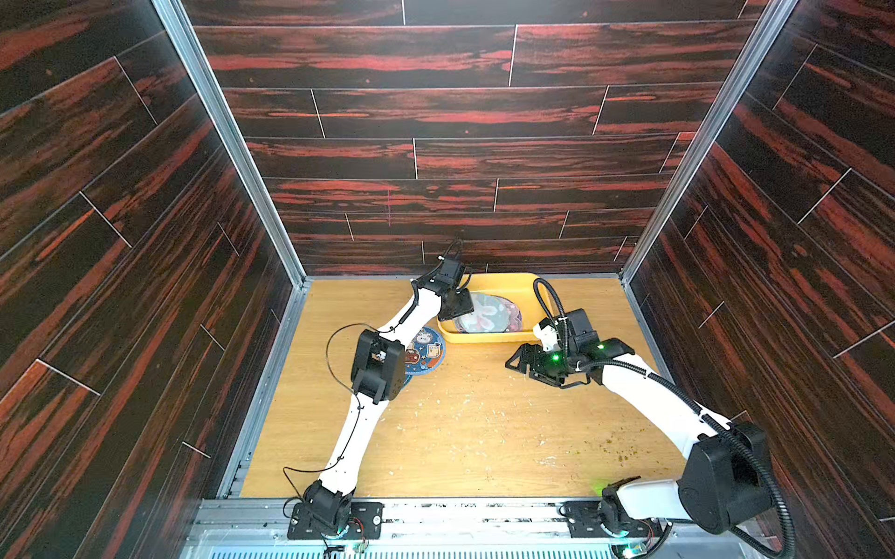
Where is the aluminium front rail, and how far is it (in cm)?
(259, 528), 73.9 cm
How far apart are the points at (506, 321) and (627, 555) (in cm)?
62.3
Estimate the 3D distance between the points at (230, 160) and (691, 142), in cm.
119.6
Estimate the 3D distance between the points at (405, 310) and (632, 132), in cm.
72.5
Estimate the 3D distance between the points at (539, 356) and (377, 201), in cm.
63.5
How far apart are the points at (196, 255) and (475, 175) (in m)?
0.701
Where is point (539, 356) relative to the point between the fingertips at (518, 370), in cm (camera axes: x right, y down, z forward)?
2.6, -4.7, -9.2
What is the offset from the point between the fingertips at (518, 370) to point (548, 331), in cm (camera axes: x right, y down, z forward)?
5.8, -9.8, -5.3
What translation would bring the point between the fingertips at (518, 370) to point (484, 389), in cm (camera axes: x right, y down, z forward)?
-7.2, 7.3, 10.6
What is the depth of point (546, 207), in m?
1.018
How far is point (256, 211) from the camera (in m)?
1.002
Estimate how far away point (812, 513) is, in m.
0.631
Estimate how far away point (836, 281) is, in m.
0.579
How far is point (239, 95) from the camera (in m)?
0.794
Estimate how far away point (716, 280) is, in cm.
83.6
